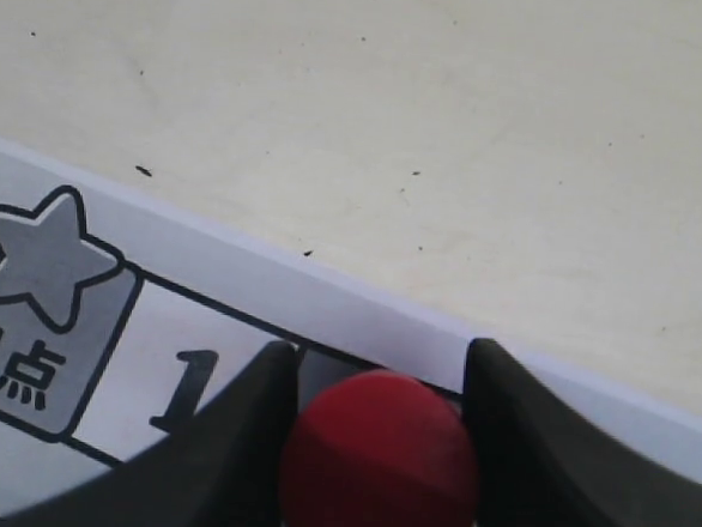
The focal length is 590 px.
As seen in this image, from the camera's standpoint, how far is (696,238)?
156mm

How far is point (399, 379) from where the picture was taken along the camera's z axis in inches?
4.34

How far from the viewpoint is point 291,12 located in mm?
169

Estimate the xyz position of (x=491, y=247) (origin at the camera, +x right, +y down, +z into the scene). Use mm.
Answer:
(38, -4, 158)

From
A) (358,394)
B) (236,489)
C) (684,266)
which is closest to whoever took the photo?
(236,489)

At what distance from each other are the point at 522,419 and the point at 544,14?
5.01 inches

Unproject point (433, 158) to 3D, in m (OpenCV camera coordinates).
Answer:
(0.023, -0.029, 0.162)

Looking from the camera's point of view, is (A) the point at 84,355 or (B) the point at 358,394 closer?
(B) the point at 358,394

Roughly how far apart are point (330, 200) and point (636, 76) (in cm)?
9.2

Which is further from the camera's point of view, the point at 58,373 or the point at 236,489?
the point at 58,373

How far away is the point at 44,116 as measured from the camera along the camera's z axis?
0.168 metres

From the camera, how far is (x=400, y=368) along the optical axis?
0.507 feet

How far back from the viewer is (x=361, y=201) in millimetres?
161

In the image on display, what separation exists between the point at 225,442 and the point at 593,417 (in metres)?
0.107

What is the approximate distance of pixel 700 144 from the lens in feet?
0.524

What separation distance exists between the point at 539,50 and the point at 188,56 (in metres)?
0.099

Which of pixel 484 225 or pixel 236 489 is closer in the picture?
pixel 236 489

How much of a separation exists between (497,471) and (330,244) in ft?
0.262

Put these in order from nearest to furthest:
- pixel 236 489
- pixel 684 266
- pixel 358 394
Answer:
pixel 236 489, pixel 358 394, pixel 684 266

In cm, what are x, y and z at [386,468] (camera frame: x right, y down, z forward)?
(0.6, 3.5, 10.3)

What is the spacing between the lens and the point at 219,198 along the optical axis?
16.3 cm

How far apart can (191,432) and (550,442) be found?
1.90 inches

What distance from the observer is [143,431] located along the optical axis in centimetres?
15.5
